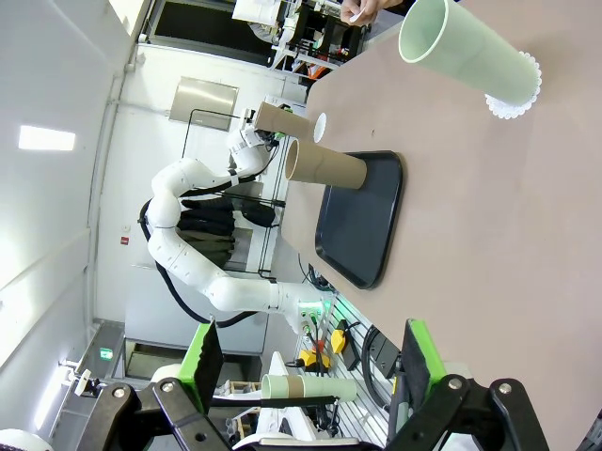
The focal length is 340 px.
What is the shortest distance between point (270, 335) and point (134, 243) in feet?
7.229

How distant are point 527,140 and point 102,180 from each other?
4691 mm

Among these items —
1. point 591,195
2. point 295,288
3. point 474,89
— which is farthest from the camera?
point 295,288

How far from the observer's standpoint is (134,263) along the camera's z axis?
425.4 centimetres

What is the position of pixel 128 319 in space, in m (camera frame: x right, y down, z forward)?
(-2.320, 1.117, 3.962)

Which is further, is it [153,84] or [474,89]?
[153,84]

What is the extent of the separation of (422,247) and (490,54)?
0.995 feet

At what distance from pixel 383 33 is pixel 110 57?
2990mm

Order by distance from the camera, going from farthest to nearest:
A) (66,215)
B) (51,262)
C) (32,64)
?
(66,215), (51,262), (32,64)

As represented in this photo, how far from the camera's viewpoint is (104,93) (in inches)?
131.07

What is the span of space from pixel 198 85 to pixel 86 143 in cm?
165.3

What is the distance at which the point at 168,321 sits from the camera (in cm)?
412.7

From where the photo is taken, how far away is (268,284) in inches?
43.97

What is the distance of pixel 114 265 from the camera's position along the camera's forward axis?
419.3 centimetres

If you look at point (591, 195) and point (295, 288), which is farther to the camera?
point (295, 288)

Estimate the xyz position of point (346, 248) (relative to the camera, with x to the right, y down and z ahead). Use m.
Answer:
(0.089, 0.030, 0.742)

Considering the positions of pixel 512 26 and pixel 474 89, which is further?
pixel 474 89

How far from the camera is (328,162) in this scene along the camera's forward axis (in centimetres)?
66.6

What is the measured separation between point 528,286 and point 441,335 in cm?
15.4

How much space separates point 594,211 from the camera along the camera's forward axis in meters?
0.242

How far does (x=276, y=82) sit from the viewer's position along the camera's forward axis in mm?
4319

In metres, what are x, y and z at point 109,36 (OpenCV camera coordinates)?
(-2.131, -2.158, 2.827)

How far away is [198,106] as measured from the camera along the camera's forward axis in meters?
4.109
